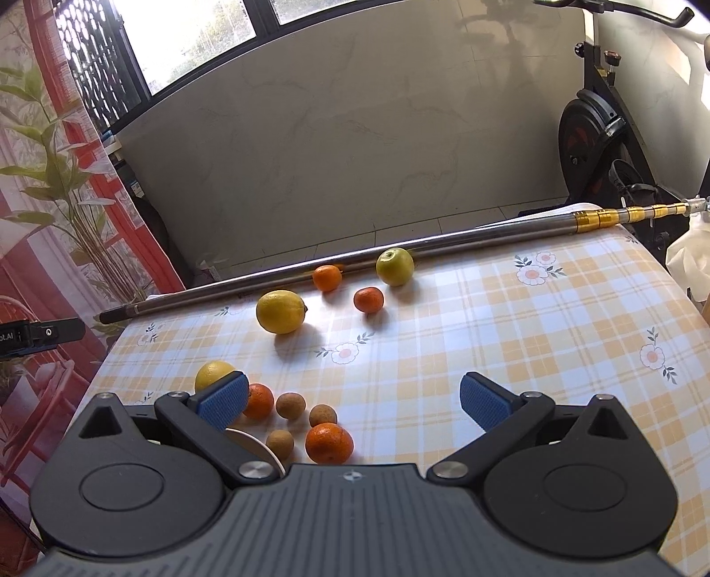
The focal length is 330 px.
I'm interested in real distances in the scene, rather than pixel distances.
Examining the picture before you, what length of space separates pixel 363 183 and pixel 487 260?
3.581ft

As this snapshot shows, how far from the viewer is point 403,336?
1.159 ft

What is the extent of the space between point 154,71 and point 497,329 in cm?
188.0

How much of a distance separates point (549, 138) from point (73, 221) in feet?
5.830

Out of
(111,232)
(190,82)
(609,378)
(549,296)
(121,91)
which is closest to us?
(609,378)

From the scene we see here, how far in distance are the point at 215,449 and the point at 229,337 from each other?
16.21 inches

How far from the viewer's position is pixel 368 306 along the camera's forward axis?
382mm

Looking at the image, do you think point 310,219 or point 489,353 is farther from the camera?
point 310,219

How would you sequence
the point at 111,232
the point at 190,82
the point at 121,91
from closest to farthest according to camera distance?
1. the point at 111,232
2. the point at 190,82
3. the point at 121,91

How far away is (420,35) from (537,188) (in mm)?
837

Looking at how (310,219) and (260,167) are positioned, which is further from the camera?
(310,219)

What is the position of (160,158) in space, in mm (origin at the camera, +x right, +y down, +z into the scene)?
(-962, -674, 1361)

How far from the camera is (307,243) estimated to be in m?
1.617

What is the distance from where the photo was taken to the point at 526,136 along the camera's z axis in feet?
3.776

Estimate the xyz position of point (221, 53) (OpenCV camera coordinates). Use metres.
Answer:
(-0.602, -1.104, 1.143)

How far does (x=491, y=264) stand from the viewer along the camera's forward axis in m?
0.392

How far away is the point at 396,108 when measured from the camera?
1165 mm

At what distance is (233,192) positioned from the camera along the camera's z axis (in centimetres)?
146.7

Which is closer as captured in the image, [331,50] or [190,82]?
[331,50]

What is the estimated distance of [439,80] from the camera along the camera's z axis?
1.067 m

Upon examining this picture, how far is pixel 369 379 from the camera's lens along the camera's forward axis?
0.323 metres

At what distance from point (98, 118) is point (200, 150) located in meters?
0.936

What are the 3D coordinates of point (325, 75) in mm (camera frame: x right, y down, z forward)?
(-104, -856, 1101)
